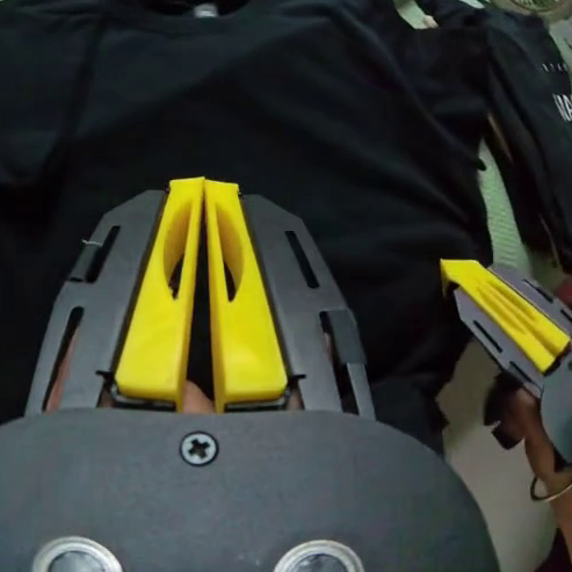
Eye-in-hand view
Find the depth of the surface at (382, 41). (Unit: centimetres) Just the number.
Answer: 32
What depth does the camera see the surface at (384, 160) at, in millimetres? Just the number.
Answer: 307
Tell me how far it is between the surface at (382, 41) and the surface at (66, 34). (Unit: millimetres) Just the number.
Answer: 369
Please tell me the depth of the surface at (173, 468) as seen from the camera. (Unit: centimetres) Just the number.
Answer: 5
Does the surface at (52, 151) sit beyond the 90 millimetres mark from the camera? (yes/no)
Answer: yes
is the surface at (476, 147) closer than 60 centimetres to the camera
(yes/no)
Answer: yes
